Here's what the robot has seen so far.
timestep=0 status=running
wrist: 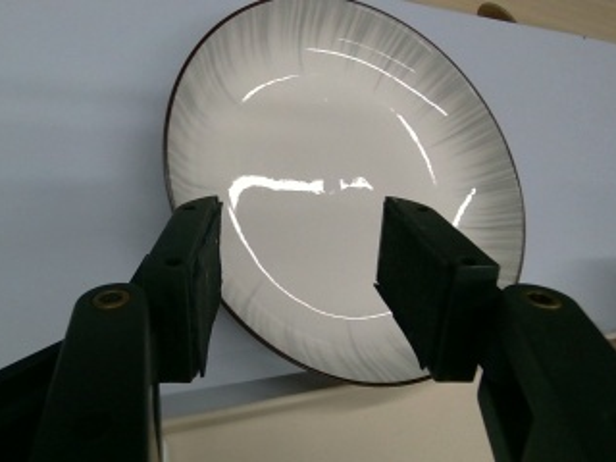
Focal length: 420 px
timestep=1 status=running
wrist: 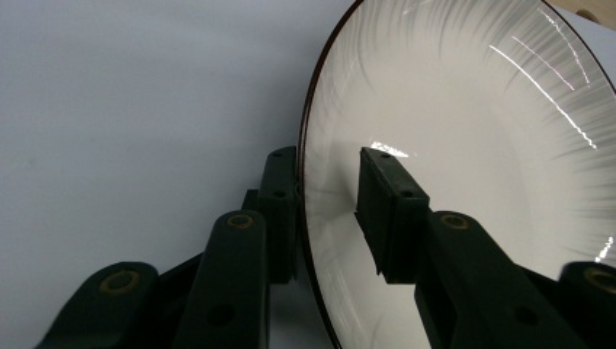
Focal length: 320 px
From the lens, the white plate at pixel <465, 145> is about 0.143m away.
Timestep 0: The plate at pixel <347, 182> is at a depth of 0.213m.
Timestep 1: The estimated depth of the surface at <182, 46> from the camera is 0.105m.
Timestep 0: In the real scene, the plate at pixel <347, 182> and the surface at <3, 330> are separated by 0.160m, point to point.
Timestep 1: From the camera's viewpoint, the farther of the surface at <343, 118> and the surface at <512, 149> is the surface at <512, 149>.
